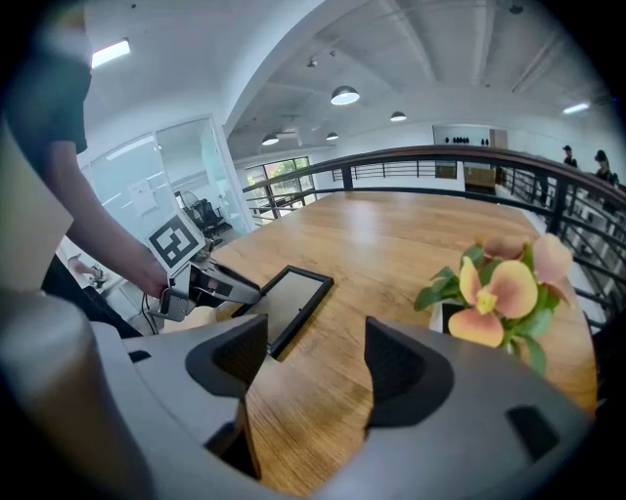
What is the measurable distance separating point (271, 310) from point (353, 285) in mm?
142

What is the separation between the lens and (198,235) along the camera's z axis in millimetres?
162

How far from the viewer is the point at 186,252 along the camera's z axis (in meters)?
0.153

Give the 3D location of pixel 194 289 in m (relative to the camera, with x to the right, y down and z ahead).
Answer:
(-0.193, 0.070, 0.192)

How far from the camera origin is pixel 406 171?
15.010ft

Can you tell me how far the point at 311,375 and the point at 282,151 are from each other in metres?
5.626

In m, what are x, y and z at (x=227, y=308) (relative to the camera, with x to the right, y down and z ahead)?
(-0.170, 0.122, 0.251)

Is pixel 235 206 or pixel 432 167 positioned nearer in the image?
pixel 235 206

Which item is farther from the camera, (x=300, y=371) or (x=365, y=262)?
(x=365, y=262)

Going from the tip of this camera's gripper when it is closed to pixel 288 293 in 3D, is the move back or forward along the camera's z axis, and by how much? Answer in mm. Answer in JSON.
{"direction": "forward", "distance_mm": 142}

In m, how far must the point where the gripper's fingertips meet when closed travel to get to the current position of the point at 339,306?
0.120

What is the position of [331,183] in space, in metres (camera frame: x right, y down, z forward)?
(0.752, -2.897, 6.449)

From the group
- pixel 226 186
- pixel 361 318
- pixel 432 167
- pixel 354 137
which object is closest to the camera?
pixel 361 318

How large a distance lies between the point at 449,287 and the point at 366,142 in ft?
21.320

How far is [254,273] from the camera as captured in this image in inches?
13.10

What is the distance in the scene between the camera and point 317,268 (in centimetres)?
30.4

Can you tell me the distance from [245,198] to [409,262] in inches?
105.86

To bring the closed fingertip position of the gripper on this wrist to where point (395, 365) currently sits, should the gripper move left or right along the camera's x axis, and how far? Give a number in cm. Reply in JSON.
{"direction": "right", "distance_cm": 4.6}

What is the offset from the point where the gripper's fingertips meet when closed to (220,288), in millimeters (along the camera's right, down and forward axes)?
(-131, 10, 84)

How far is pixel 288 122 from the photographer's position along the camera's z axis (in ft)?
12.690

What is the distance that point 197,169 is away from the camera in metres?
2.924

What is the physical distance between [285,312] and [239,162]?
197.58 inches

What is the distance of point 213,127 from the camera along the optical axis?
1.677 meters

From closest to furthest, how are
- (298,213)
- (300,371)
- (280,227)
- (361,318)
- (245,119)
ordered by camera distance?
(300,371), (361,318), (280,227), (298,213), (245,119)

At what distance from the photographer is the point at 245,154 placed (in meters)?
3.851

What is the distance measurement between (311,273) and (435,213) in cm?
45.0

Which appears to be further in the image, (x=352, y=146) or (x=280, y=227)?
(x=352, y=146)
